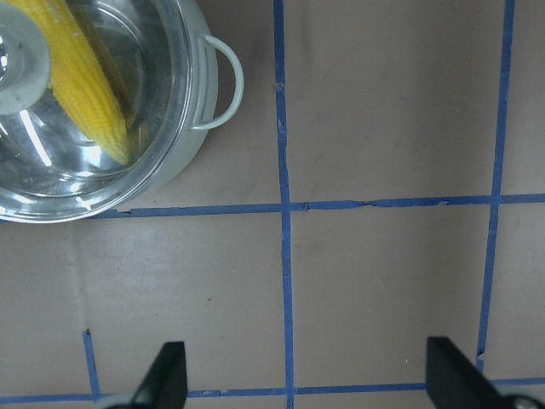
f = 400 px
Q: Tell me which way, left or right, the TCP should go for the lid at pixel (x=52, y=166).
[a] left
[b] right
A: a
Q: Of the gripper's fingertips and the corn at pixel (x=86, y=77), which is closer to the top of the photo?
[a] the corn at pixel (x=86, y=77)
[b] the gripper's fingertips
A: a
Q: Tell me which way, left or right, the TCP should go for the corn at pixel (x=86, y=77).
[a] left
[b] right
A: a
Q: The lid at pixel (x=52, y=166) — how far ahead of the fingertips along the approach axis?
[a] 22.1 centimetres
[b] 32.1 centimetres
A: a
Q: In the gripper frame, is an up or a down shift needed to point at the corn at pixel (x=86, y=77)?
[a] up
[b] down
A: a
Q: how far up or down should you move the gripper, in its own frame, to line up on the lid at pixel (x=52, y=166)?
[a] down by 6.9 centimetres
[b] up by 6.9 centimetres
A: b
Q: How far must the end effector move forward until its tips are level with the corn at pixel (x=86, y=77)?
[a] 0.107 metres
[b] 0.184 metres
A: b
